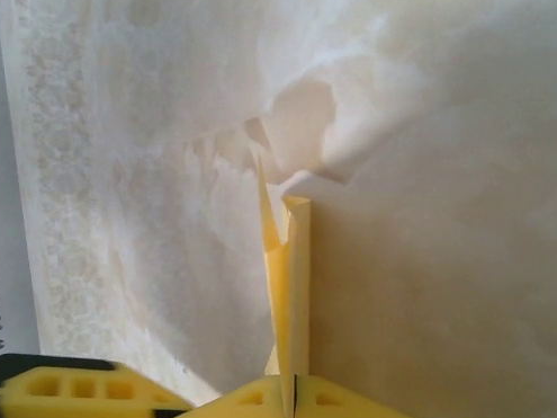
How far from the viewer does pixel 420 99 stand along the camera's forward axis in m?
0.089

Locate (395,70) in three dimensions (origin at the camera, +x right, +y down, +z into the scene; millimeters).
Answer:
(24, -29, 93)

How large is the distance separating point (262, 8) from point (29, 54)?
1.125 feet

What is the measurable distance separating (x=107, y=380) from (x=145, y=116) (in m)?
0.112

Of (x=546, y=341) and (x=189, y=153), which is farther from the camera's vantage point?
(x=189, y=153)

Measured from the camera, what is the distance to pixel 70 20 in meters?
0.280

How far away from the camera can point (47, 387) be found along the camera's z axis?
14.8 cm

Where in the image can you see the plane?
(292, 284)

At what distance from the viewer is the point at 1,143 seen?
56.8 centimetres

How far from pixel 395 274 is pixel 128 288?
0.188 metres

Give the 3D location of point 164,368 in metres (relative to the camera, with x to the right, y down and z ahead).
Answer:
(-0.057, 0.080, 0.219)

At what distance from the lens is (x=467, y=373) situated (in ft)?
0.281

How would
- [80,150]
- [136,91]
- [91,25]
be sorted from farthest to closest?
[80,150]
[91,25]
[136,91]

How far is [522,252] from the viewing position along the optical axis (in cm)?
7.5

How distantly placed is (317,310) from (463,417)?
4.5 centimetres

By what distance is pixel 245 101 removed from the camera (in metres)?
0.138

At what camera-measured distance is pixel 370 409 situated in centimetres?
7.3

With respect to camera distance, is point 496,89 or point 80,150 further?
point 80,150
